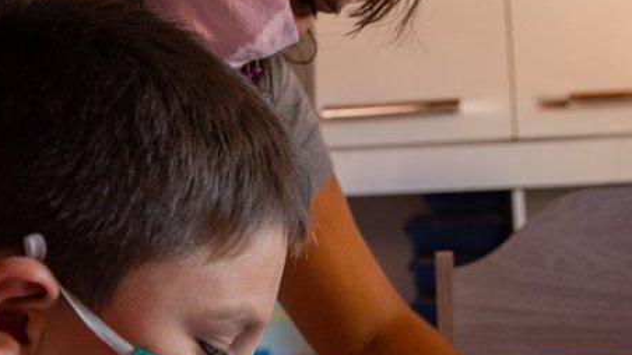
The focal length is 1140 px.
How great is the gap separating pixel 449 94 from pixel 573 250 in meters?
1.24

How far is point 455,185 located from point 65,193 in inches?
84.0

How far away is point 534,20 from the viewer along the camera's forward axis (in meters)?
2.75

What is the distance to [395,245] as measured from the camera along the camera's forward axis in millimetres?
3004

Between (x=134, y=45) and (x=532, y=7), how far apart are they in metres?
2.19

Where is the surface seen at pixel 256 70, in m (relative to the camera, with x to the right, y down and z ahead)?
(-0.06, -0.10, 1.11)

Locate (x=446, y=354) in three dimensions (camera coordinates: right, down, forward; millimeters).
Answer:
(134, 183, 1192)

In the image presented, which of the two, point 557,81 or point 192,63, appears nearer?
point 192,63

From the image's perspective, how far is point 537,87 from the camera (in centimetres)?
271

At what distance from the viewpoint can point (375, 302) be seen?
1.23 meters

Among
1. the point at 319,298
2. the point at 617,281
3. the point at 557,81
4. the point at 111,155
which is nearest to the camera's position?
the point at 111,155

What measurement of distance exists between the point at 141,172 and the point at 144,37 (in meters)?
0.10

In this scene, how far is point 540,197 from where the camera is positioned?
2866mm

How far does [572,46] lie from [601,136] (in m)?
0.22

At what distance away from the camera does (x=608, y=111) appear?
8.79 feet

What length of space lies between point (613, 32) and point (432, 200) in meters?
0.58

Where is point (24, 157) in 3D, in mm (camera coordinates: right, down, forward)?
(-160, -11, 619)

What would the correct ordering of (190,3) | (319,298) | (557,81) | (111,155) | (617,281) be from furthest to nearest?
(557,81) > (617,281) > (319,298) > (190,3) > (111,155)

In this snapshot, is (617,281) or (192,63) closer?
(192,63)

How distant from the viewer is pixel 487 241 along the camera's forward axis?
9.01ft

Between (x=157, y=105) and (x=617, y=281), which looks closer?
(x=157, y=105)

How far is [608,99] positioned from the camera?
2.67 metres

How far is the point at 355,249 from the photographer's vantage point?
123 centimetres
